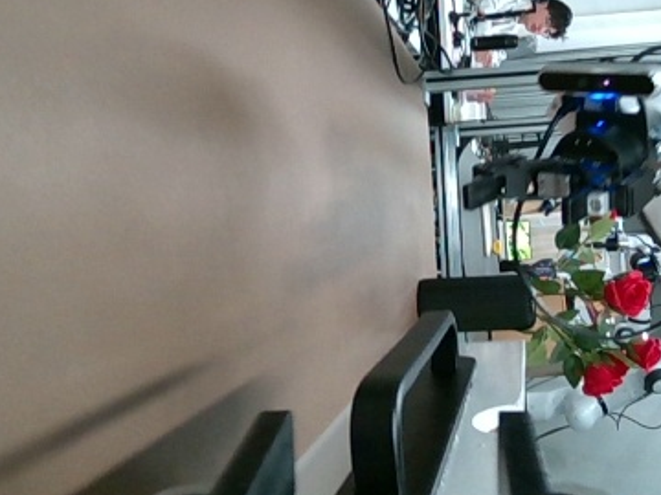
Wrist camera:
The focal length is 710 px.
**I'm trying to figure out if point [158, 21] or point [417, 338] is closer to the camera. Which? Tell me briefly.**
Point [417, 338], by the look of it.

**Which is the far one, point [85, 297] or point [265, 52]? Answer in a sentence.**
Point [265, 52] lies farther out.

**Give the depth of point [333, 92] relative to the camera. Answer in a sentence.**
It's 76.5 cm away.

**I'm trying to figure out if point [445, 444] or point [33, 154] is closer to the camera. Which? Answer in a sentence.**
The closer one is point [445, 444].

**What's the spatial distance between point [445, 444] and point [33, 154]? Tell me briefly.**
Around 20.1 cm.

**how far between point [158, 21] and point [265, 52]
Answer in a sentence.**
They're about 17.2 cm apart.

